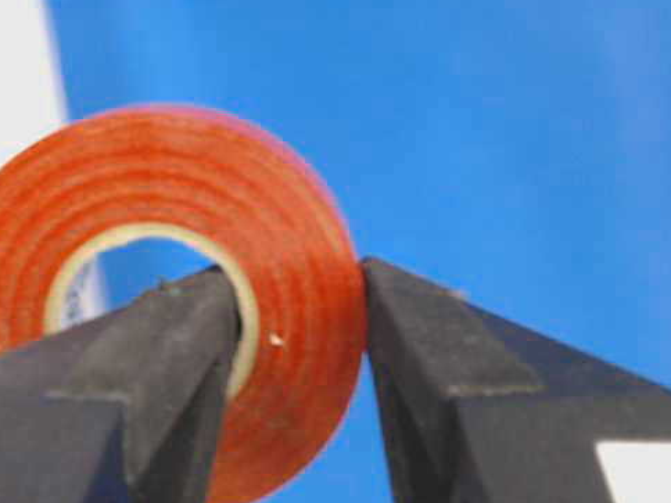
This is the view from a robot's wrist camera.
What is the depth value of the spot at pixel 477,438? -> It's 0.088 metres away.
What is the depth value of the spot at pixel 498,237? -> It's 0.267 metres away.
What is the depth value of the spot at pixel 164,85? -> It's 0.269 metres away.
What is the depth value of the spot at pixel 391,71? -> It's 0.265 metres away.
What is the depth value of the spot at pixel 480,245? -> It's 0.267 metres away.
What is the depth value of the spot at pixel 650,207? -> It's 0.262 metres away.
